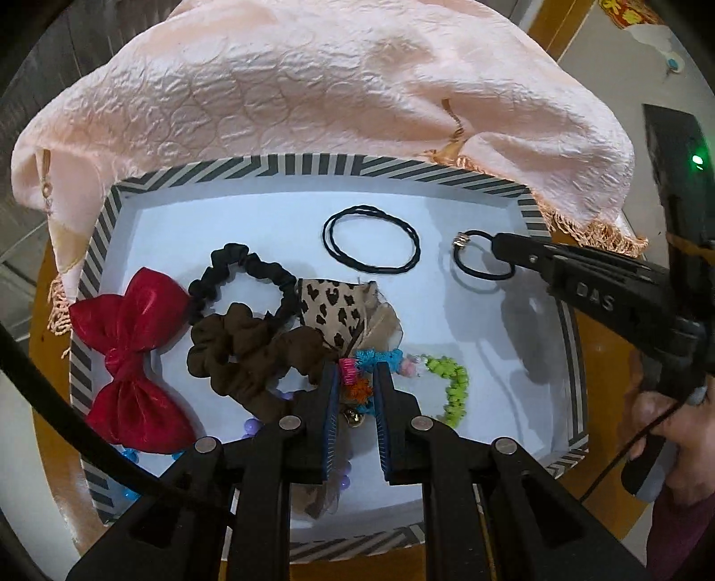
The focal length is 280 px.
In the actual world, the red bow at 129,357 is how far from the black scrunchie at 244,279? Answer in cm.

My estimate is 8.6 centimeters.

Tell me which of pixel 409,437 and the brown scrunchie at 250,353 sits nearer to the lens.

Pixel 409,437 is closest.

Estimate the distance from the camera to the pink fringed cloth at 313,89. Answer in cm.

The depth is 14.0 centimeters.

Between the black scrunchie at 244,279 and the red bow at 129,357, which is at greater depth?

The black scrunchie is deeper.

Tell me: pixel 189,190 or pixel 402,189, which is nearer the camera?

I'd say pixel 189,190.

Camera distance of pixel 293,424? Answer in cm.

Somewhere near 7.6 centimeters.

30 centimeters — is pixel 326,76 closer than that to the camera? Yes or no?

Yes

